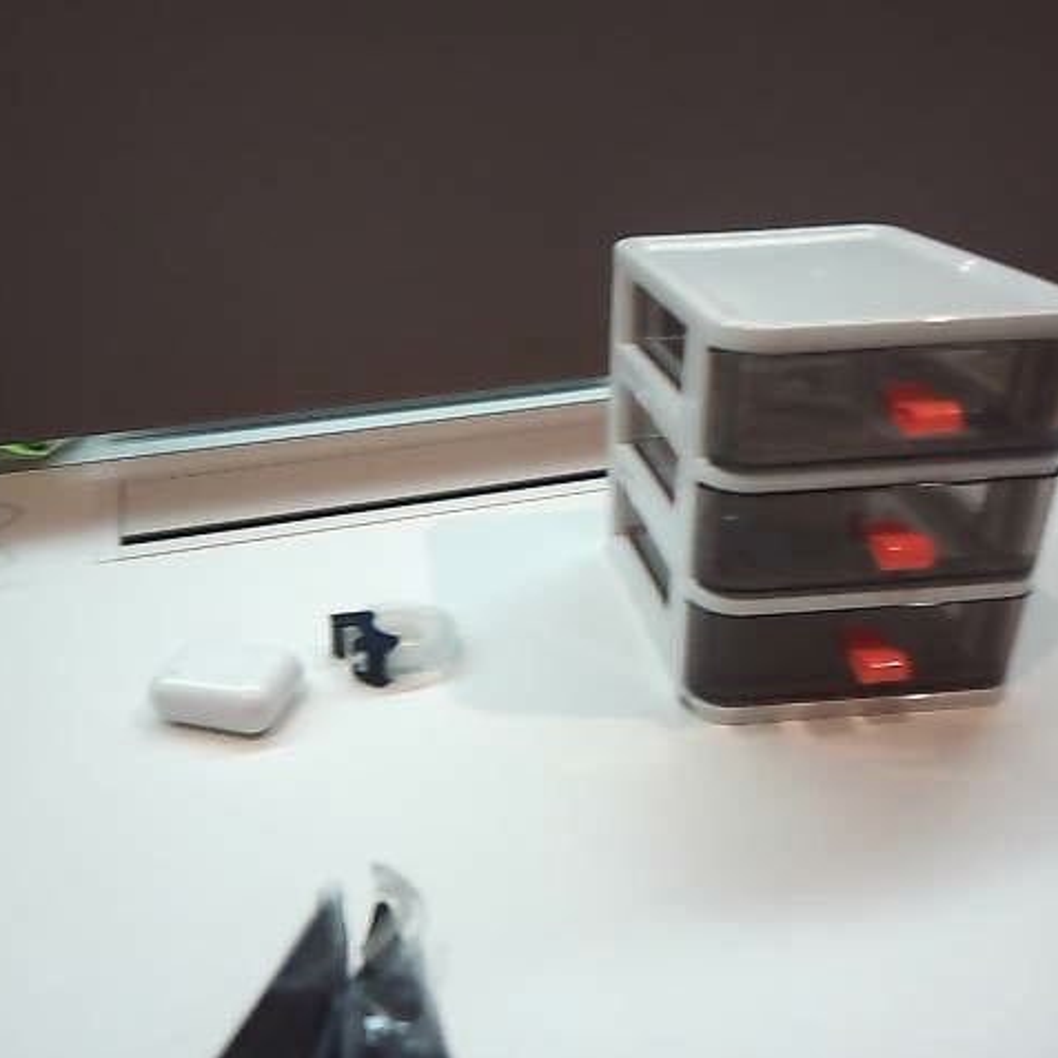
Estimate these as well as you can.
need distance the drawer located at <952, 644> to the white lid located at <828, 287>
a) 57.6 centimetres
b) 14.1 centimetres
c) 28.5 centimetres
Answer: b) 14.1 centimetres
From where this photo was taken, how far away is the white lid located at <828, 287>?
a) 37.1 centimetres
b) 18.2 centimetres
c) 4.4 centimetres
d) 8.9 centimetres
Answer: a) 37.1 centimetres
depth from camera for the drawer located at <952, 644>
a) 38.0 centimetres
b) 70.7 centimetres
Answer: a) 38.0 centimetres
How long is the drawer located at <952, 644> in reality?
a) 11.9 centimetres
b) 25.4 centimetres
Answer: a) 11.9 centimetres
